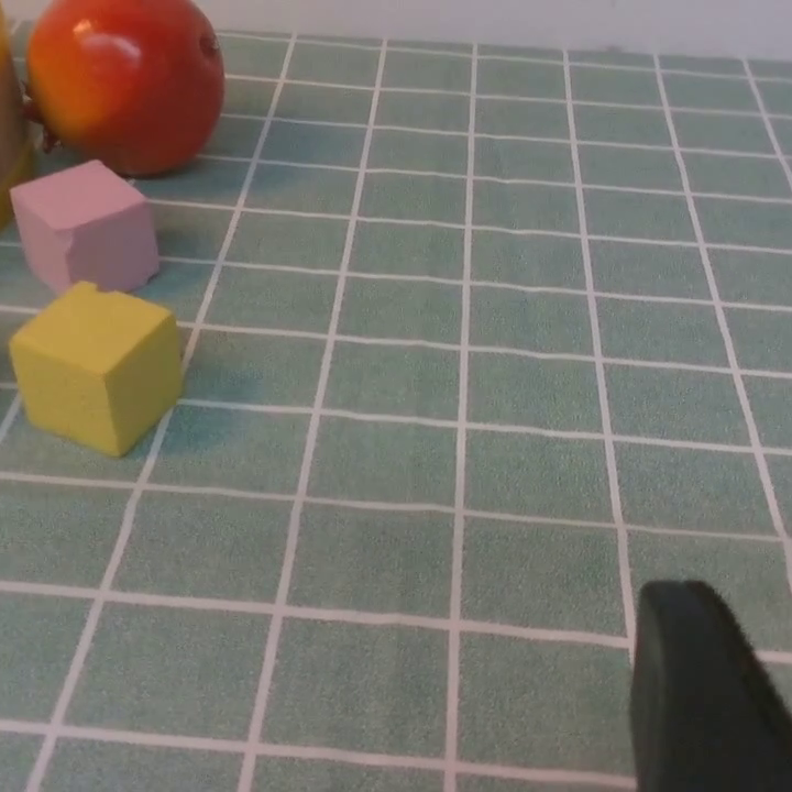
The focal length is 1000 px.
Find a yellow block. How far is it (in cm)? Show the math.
Pixel: (92, 350)
Opposite edges: (15, 334), (179, 398)
Apparent size = √((179 - 15)² + (398 - 334)²) = 176 px
Real size ≈ 5.4 cm
Depth = focal length × real size / apparent size = 1000 × 5.4 / 176 = 30.7 cm
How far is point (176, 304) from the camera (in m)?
0.366
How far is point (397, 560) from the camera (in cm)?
28.5
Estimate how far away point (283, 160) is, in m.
0.444
